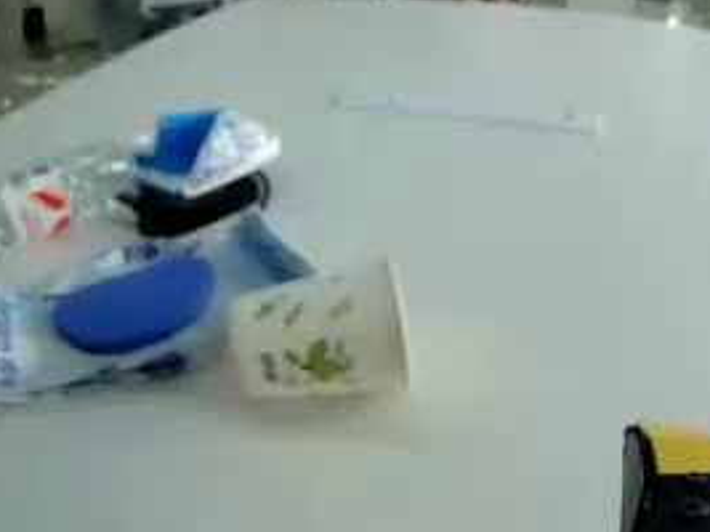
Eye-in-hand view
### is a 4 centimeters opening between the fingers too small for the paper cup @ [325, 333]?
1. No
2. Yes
2. Yes

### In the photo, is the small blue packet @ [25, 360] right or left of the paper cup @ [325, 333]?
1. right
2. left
2. left

